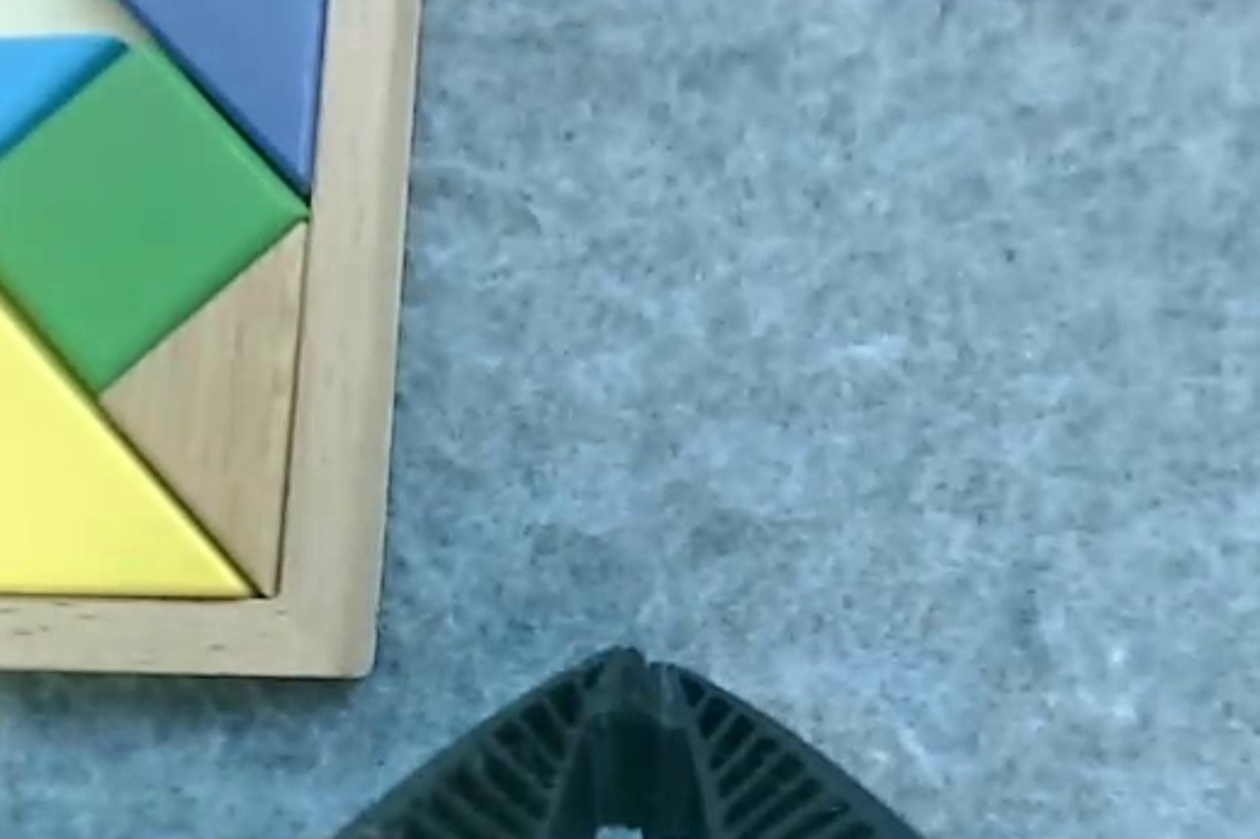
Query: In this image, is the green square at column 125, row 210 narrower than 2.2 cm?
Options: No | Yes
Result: No
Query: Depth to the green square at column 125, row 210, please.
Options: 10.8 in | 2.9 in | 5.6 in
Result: 5.6 in
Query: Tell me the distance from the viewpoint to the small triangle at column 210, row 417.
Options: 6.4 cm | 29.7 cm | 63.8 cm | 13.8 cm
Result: 13.8 cm
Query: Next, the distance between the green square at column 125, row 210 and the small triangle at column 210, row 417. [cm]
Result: 3.0 cm
